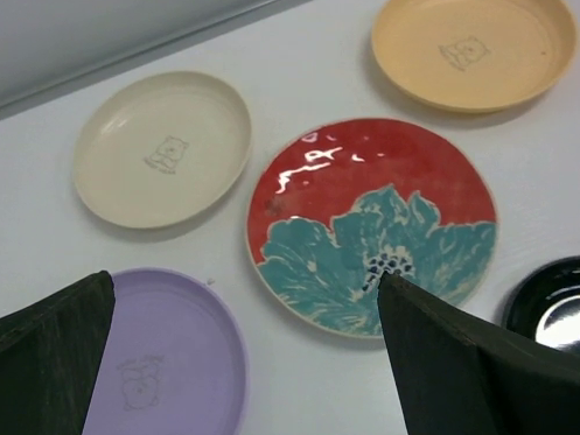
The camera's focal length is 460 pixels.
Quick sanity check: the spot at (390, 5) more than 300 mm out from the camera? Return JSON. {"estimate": true}
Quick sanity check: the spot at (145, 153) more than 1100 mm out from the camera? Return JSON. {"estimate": false}
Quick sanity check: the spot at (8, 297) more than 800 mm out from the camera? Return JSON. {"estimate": false}
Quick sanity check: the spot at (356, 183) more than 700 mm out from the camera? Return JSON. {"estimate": false}
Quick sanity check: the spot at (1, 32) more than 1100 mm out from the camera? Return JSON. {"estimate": false}
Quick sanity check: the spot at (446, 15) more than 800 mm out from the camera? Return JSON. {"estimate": false}
